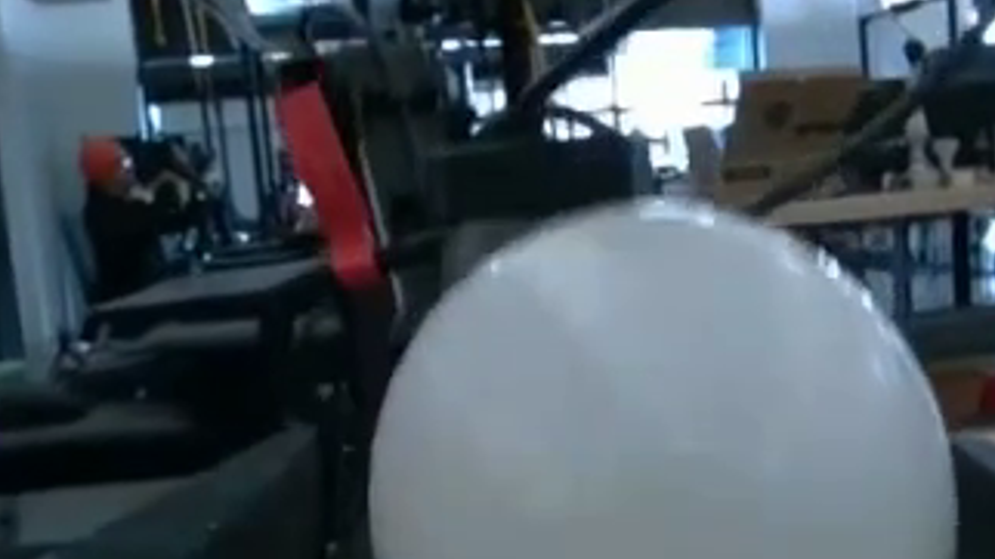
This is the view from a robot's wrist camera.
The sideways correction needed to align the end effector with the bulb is 3 mm to the right.
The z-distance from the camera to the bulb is 97 mm.
